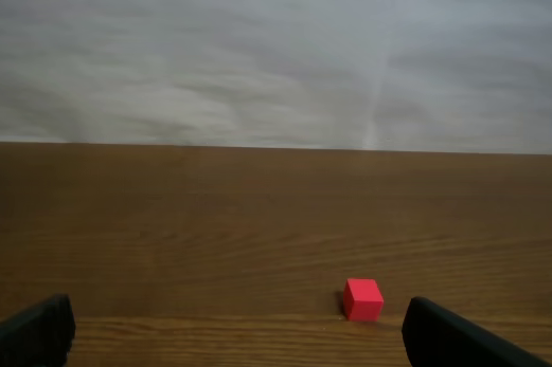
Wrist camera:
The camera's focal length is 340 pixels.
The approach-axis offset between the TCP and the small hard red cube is 0.160 metres.
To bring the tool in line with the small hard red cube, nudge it right.
